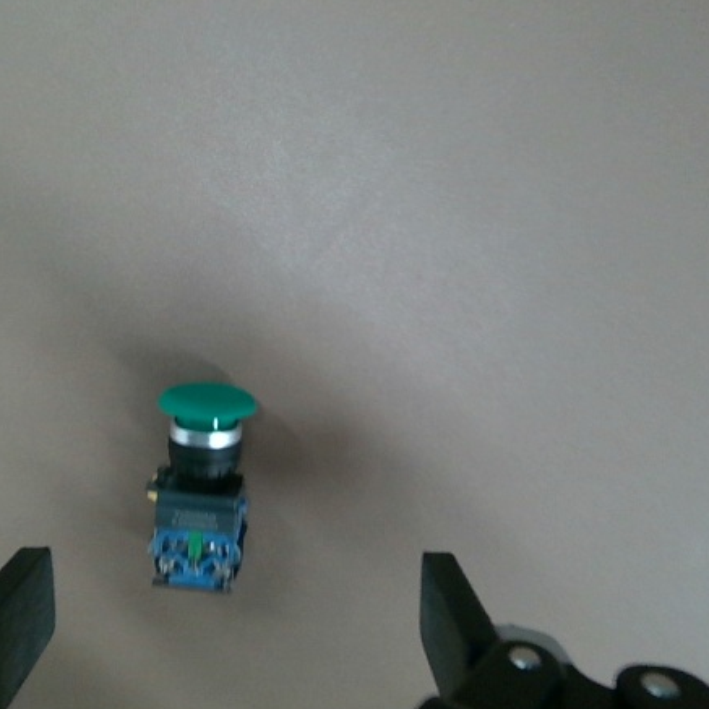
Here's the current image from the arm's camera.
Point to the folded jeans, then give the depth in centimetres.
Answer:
This photo doesn't show any folded jeans.
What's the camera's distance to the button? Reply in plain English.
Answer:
Roughly 24.6 centimetres from the viewpoint.
